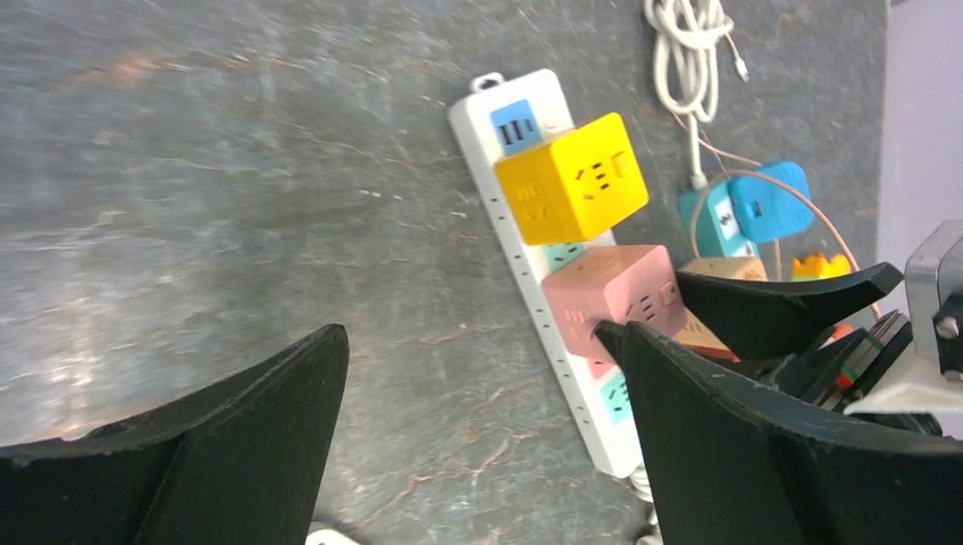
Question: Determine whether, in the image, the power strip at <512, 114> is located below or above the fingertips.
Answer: Above

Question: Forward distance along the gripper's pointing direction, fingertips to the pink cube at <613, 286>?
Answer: 94 mm

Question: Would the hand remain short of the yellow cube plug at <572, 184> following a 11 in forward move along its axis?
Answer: Nope

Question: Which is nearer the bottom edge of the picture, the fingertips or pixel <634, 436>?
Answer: Pixel <634, 436>

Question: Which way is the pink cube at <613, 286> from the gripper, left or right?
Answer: Right

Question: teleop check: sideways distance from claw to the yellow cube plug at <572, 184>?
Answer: Right by 49 mm

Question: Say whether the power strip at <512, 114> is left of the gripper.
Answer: Nope

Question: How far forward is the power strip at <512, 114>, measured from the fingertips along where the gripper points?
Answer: 200 mm

